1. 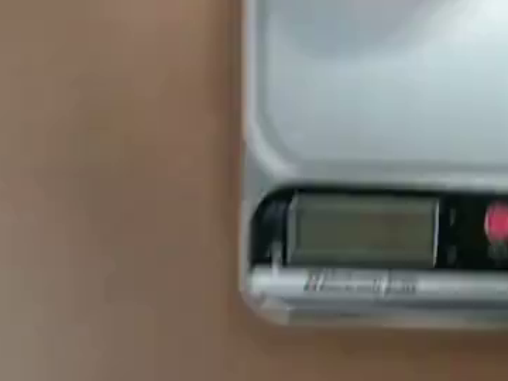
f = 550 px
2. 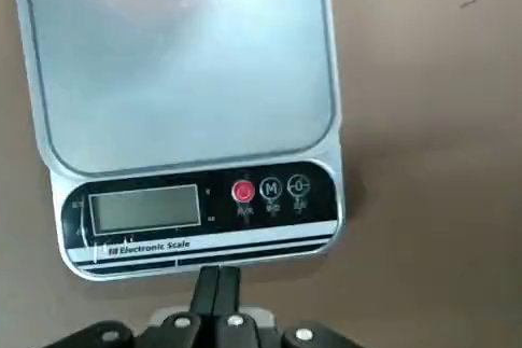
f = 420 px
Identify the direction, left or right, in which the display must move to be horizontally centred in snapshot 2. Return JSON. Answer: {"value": "right"}
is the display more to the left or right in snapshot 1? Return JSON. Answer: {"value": "right"}
